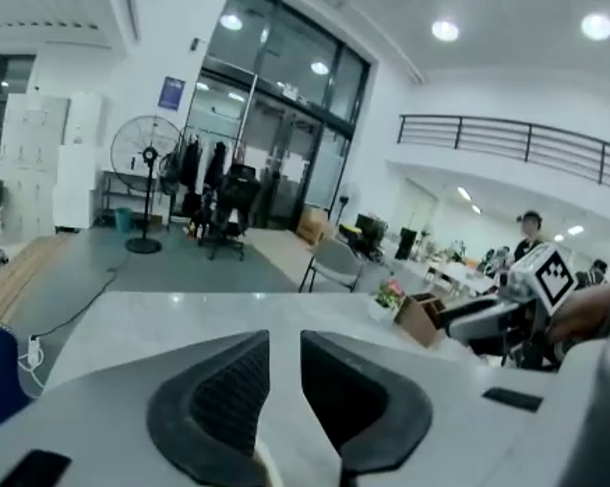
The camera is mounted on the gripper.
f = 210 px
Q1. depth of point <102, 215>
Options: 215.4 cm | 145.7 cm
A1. 215.4 cm

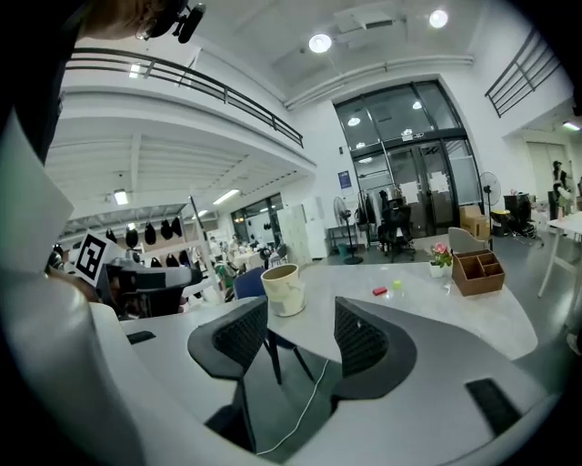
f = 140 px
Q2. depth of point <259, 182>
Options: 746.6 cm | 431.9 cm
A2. 431.9 cm

